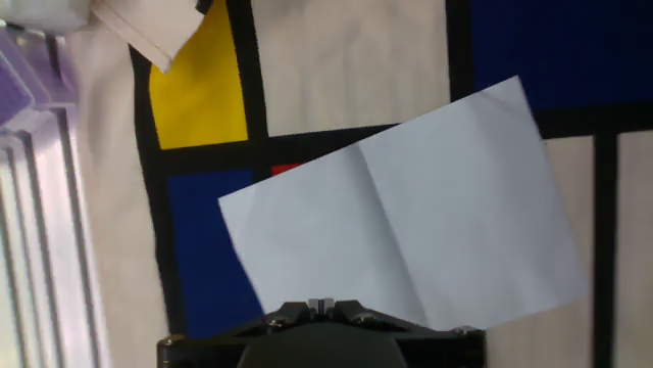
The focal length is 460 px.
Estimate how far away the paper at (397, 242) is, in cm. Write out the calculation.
Physical size ≈ 25.7 cm
Edge pixels: (257, 294), (554, 185)
Apparent size = sqrt((554 - 257)^2 + (294 - 185)^2) = 316 px
Depth = focal length * physical size / apparent size = 460 * 25.7 / 316 = 37.4 cm
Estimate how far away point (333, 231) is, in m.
0.385
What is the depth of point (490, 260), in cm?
37.4
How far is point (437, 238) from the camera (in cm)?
37.5
